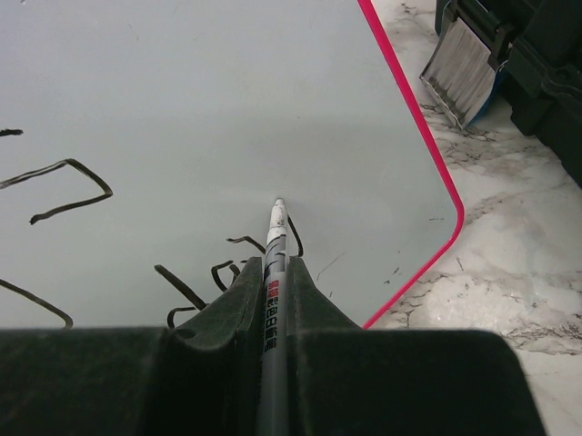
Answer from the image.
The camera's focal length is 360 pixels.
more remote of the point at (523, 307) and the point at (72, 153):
The point at (523, 307).
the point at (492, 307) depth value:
26.4 centimeters.
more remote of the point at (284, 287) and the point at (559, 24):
The point at (559, 24).
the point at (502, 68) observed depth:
23.4 centimeters.
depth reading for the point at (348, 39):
16.7 centimeters.
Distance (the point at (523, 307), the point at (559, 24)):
18.5 centimeters.
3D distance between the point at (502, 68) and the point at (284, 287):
22.0 centimeters.
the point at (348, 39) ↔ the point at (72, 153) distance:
13.1 centimeters.
